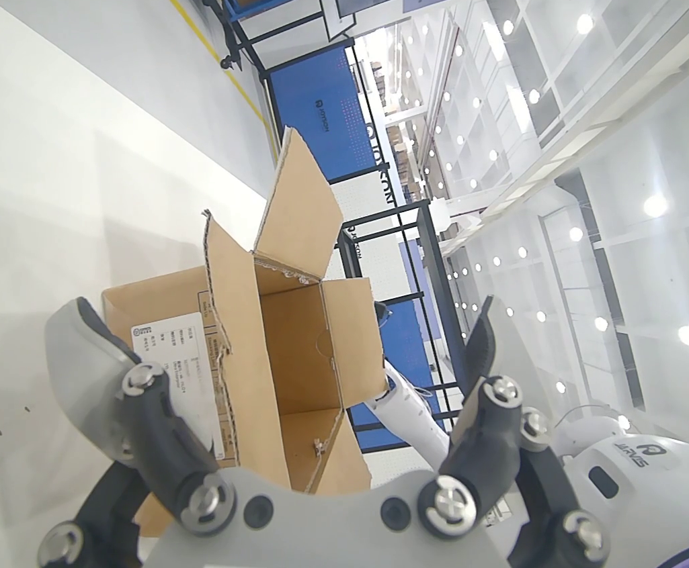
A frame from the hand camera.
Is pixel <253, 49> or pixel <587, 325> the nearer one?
pixel <253, 49>
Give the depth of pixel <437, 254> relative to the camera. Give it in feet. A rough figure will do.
4
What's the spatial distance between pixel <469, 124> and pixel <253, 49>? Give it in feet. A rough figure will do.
13
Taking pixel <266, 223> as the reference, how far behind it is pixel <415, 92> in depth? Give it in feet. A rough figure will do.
17
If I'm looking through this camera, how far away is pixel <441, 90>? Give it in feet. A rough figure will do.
18
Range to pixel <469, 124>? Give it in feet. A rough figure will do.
18
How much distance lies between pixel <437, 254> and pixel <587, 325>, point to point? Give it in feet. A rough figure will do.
16
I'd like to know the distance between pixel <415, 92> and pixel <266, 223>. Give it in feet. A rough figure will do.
20
